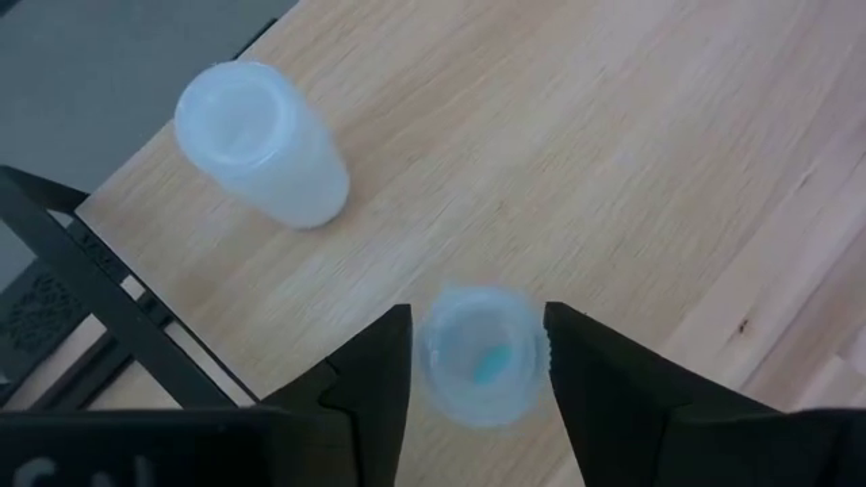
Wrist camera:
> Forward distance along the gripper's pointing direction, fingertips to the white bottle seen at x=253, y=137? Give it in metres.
0.011 metres
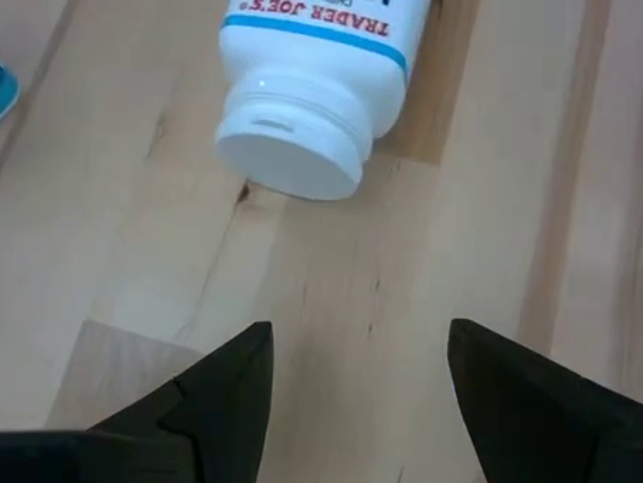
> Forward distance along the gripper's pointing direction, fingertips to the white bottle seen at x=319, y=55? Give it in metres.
0.022 metres
